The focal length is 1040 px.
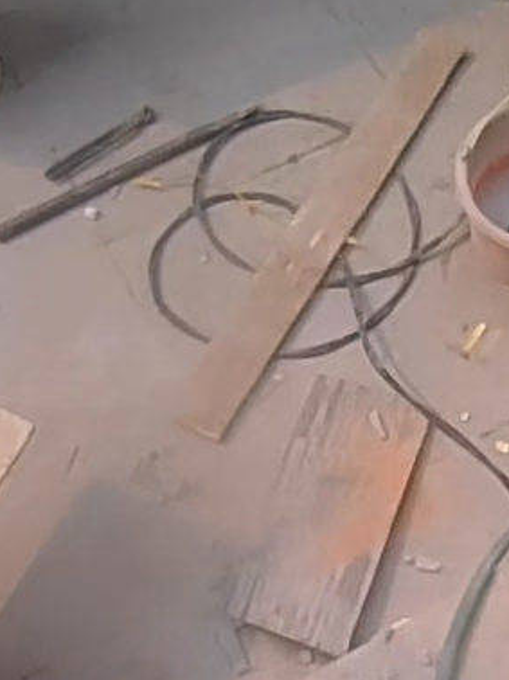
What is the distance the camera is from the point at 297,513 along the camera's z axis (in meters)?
1.466

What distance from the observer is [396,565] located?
1449 mm

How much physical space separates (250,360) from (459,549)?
410 mm

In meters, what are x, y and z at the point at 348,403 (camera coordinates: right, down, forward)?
(0.138, 0.093, 1.537)

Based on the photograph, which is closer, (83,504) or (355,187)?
(83,504)

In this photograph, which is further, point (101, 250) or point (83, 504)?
point (101, 250)

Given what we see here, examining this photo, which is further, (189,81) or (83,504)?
(189,81)

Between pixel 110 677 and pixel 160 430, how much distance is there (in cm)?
35.1

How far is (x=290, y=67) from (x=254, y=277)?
437mm

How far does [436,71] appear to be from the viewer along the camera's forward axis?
1822 millimetres

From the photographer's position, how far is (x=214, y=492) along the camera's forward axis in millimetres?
1508

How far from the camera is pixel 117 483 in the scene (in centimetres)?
153.0

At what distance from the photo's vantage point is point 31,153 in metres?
1.800

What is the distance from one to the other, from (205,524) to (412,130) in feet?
2.494

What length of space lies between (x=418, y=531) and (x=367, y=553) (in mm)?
90

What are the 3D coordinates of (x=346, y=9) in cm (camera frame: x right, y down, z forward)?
(17.0, -61.4, 190.6)

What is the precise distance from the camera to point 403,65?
6.022 ft

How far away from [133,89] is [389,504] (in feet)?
2.866

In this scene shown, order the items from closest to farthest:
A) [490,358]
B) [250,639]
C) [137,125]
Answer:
[250,639]
[490,358]
[137,125]

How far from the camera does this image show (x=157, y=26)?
1.899m

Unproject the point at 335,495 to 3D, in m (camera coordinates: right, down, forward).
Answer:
(0.114, 0.216, 1.472)

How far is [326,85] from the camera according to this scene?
1831 millimetres

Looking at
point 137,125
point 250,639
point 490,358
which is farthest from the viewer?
point 137,125
